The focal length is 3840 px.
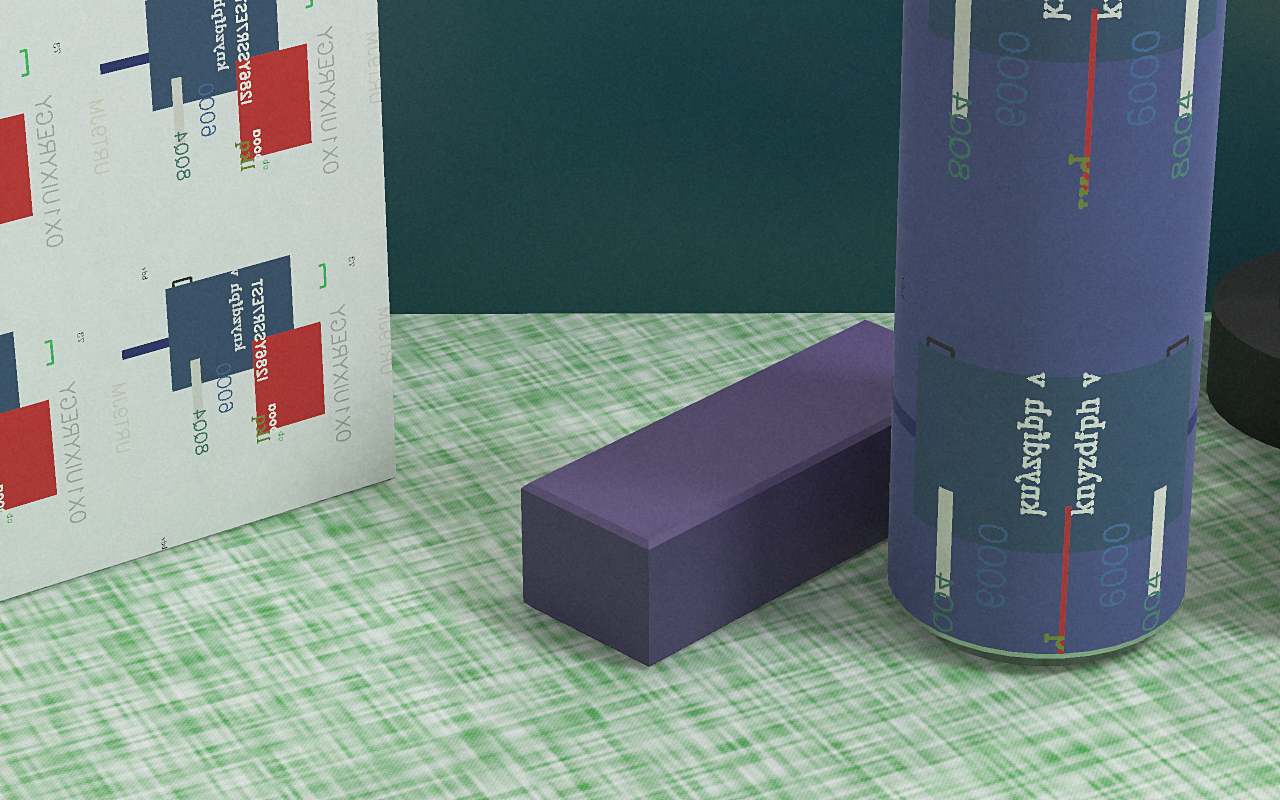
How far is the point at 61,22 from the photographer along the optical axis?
0.650 metres

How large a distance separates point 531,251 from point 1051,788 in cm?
20.0

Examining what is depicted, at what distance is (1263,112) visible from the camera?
77.1 cm

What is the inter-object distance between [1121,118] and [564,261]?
194 millimetres

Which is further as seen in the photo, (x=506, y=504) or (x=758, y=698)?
(x=506, y=504)

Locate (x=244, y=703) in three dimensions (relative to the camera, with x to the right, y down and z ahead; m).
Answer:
(-0.068, 0.052, 0.660)

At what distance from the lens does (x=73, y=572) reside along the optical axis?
2.284 ft

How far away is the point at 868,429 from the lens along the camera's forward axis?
694 mm

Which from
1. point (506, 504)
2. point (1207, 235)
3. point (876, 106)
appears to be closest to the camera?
point (1207, 235)

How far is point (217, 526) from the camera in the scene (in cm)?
71.0

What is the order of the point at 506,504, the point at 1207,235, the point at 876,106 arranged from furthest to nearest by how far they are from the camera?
the point at 876,106 → the point at 506,504 → the point at 1207,235

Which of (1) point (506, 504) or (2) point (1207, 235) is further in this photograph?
(1) point (506, 504)

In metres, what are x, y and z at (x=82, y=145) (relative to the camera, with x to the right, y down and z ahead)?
(-0.096, -0.044, 0.662)

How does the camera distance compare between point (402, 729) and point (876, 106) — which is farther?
point (876, 106)

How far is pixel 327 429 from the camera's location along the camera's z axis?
2.349 ft

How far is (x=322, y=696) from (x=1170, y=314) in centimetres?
15.9

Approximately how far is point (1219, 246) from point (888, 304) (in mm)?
69

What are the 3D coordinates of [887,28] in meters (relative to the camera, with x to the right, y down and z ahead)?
(0.049, -0.074, 0.763)

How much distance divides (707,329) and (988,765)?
0.555ft

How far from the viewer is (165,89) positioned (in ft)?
2.188

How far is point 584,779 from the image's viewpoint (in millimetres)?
638

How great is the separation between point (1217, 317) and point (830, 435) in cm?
9.9

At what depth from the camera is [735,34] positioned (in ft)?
2.506
